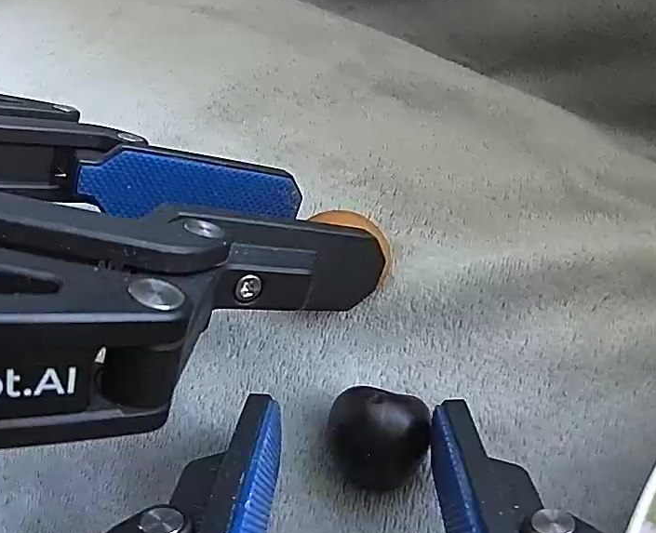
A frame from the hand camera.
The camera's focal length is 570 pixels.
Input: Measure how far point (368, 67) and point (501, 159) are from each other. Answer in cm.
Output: approximately 6.7 cm
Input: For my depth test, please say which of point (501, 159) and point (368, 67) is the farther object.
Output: point (368, 67)
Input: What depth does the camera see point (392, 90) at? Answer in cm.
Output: approximately 20.5 cm
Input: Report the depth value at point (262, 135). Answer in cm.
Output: approximately 19.6 cm
